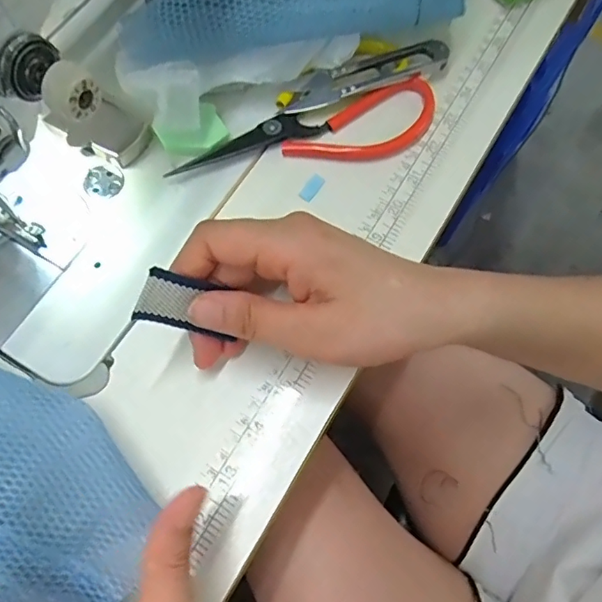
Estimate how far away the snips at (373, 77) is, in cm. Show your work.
Endpoints: (276, 102), (448, 47)
Physical span ≈ 11.6 cm
Span in the image = √((448 − 276)² + (102 − 47)²) = 181 px
Focal length ≈ 530 px
Depth = focal length × physical span ÷ span in the image = 530 × 11.6 ÷ 181 = 34.0 cm
